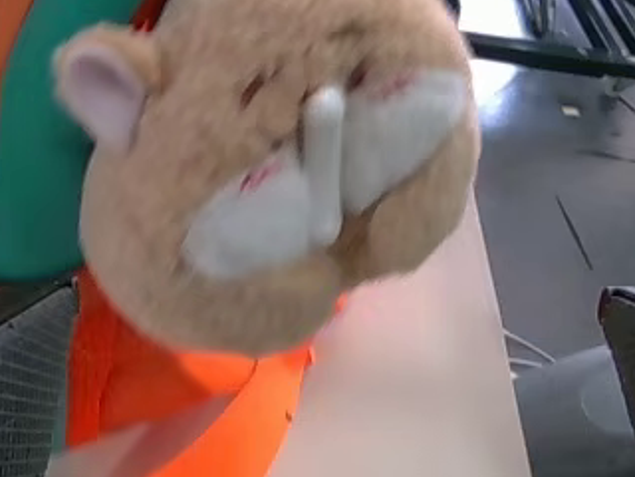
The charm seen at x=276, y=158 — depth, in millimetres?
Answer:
About 119 millimetres.
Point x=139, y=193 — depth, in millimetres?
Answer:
About 121 millimetres.
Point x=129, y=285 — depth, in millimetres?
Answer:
About 127 millimetres.
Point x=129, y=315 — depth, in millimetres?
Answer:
About 130 millimetres.
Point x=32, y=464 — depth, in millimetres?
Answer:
About 85 millimetres.
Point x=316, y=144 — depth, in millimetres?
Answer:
About 118 millimetres.
